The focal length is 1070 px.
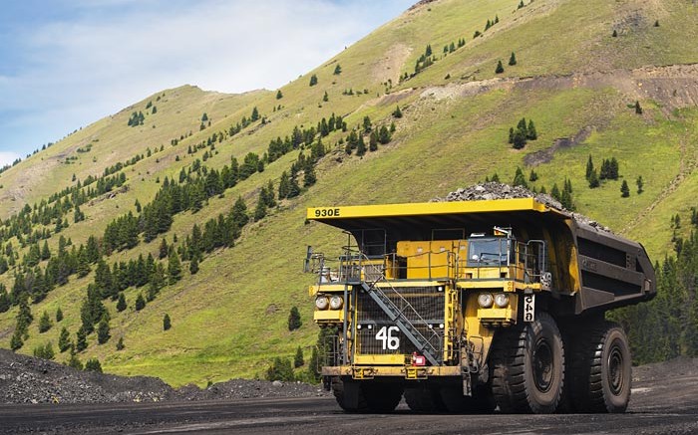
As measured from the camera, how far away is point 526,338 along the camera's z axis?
73.7ft

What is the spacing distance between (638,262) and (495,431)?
11.6 meters

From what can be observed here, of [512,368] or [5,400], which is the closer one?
[512,368]

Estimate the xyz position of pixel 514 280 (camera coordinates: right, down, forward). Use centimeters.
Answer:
(343, 130, 2230)

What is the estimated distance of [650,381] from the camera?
4916 centimetres

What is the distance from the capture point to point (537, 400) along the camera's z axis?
74.6ft

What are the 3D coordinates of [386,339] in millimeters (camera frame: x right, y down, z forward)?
(812, 2664, 23328)

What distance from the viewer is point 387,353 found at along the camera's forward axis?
23.2 meters

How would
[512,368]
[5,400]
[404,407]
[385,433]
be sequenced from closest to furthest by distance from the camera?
1. [385,433]
2. [512,368]
3. [404,407]
4. [5,400]

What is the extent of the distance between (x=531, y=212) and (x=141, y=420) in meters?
9.77

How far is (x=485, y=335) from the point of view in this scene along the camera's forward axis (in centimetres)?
2242

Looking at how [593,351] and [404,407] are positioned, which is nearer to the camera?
[593,351]

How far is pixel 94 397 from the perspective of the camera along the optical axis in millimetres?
44750

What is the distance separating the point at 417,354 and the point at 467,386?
1425 mm

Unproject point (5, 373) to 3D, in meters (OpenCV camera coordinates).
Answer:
(-13.63, 6.21, 42.62)

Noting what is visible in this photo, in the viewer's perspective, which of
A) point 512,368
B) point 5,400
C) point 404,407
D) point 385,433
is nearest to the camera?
point 385,433

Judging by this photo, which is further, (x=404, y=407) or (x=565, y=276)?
(x=404, y=407)

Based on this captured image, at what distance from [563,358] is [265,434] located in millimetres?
8843

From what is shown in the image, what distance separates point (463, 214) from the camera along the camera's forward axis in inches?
939

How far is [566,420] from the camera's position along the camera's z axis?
20125 millimetres

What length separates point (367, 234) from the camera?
25.6 meters

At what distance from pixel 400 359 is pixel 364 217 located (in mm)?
3747

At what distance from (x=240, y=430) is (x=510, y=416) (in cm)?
576
